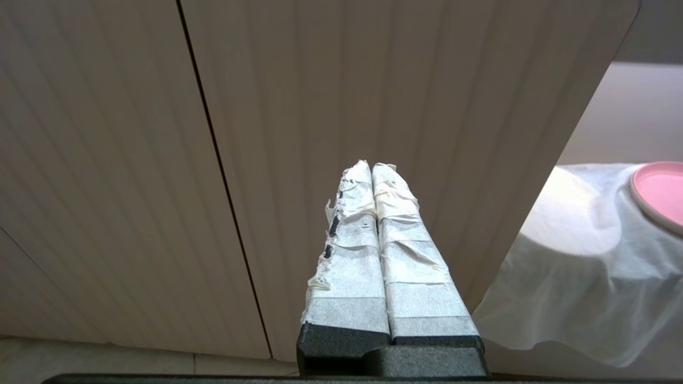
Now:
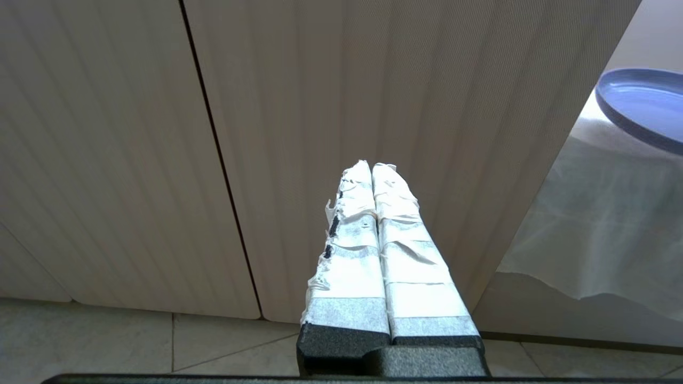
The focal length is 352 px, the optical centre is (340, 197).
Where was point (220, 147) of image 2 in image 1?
[241, 246]
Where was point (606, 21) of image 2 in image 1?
[526, 181]
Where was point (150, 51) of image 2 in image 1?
[191, 190]
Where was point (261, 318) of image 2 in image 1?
[271, 358]
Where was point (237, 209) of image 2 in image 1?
[253, 284]
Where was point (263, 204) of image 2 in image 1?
[274, 281]
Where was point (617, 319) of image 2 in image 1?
[568, 359]
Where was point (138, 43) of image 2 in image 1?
[182, 186]
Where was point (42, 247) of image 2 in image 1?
[89, 306]
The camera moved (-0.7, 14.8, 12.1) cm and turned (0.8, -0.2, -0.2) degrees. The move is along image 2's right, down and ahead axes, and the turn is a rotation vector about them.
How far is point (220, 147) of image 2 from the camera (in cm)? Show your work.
Match in image 1: (241, 246)
Lens distortion: small
With the camera's turn undone = (241, 246) rotated by (-0.8, 0.2, 0.2) degrees = (242, 251)
Disparity in y = 251 - 147 = 104 px
Pixels from centre = 251 - 197 = 54 px
Depth = (focal length × move down - pixels from centre × move ahead) / disparity = (352 × 14.8 - 54 × 12.1) / 104 = (5209.6 - 653.4) / 104 = 4556.2 / 104 = 43.8 cm
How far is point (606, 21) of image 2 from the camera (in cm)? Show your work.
Match in image 1: (526, 181)
Lens distortion: small
With the camera's turn undone = (526, 181) rotated by (-0.8, 0.2, 0.2) degrees = (528, 187)
Disparity in y = 187 - 21 = 166 px
Pixels from centre = 187 - 197 = -10 px
Depth = (focal length × move down - pixels from centre × move ahead) / disparity = (352 × 14.8 - (-10) × 12.1) / 166 = (5209.6 - (-121)) / 166 = 5330.6 / 166 = 32.1 cm
